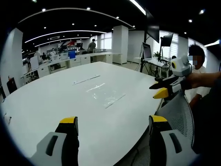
Operator: Depth order question: does point <98, 54> come after the thin pale strip located at <85, 80> going away from the camera?
Robot: yes
Operator: Depth order question: does point <170, 84> come after the large white table located at <52, 103> going away from the camera?
Robot: no
Operator: Depth order question: does point <65, 125> come after point <158, 92> going away from the camera?
Robot: no
Operator: Depth order question: does point <67, 70> come after point <126, 108> going away from the camera?
Robot: yes
Operator: Looking at this photo, what's the depth of point <111, 113>?
Robot: It's 32.6cm away.
Operator: The thin pale strip located at <85, 80> from the large white table located at <52, 103>, distance?
Robot: Straight line: 36.1cm.
Operator: how far away is point <65, 125> from point <158, 92>
Robot: 24.4cm
